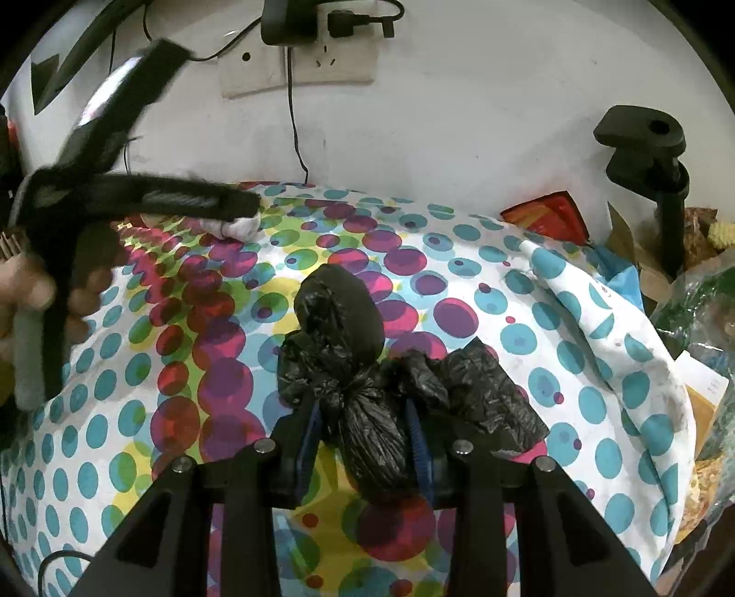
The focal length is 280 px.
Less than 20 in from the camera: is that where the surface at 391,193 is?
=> Yes.
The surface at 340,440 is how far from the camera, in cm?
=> 9.8 cm.
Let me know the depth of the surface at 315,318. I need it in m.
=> 0.106 m.
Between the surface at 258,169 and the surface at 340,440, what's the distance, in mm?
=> 305 mm.
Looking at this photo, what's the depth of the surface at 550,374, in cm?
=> 13.3 cm.
